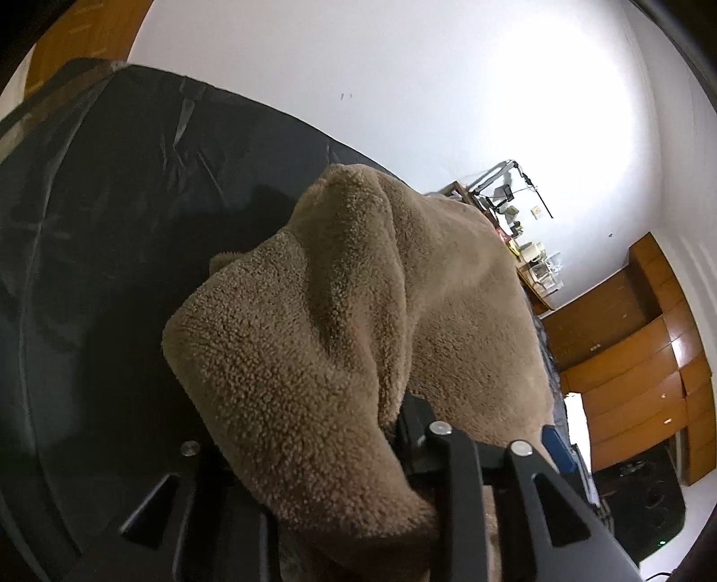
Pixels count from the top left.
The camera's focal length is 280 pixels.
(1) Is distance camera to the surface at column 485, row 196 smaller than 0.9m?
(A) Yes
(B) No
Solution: B
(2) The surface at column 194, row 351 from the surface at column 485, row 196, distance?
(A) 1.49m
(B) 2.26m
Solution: B
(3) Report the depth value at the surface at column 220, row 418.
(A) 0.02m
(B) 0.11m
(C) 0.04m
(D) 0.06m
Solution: D
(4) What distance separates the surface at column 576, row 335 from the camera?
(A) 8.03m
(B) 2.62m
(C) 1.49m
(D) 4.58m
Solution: B
